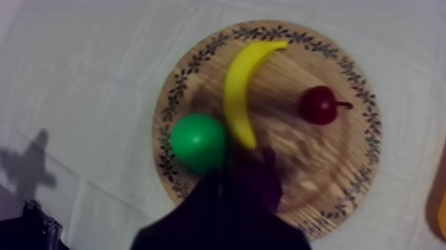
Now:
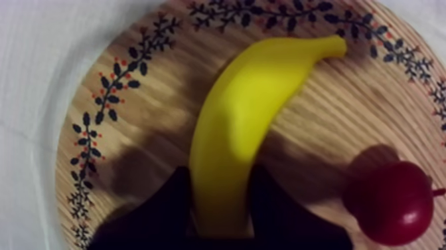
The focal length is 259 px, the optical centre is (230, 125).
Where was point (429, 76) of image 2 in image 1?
[336, 56]
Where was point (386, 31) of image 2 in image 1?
[312, 39]
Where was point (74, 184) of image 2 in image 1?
[168, 103]
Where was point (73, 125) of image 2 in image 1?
[175, 75]
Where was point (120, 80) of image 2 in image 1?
[202, 57]
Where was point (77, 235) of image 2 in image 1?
[161, 132]
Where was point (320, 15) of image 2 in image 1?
[283, 35]
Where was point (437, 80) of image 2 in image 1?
[341, 57]
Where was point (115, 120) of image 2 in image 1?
[197, 73]
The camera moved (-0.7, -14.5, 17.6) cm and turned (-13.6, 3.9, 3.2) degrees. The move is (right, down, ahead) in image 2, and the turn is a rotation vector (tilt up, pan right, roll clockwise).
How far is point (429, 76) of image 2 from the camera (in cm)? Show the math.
Match in image 1: (336, 56)
Lens distortion: too large to triangulate
Depth by eye ≈ 12.1 cm
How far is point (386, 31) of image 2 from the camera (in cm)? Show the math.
Match in image 1: (312, 39)
Lens distortion: too large to triangulate
Depth by eye ≈ 12.0 cm
